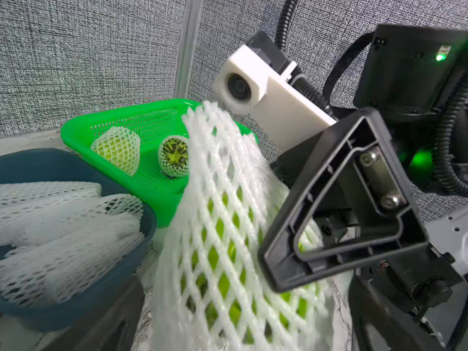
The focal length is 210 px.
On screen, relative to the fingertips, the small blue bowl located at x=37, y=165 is higher.
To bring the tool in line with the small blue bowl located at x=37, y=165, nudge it left.
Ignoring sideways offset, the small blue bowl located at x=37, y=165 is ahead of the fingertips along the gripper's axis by 227 millimeters.
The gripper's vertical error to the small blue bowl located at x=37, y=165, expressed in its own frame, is 55 millimeters down.
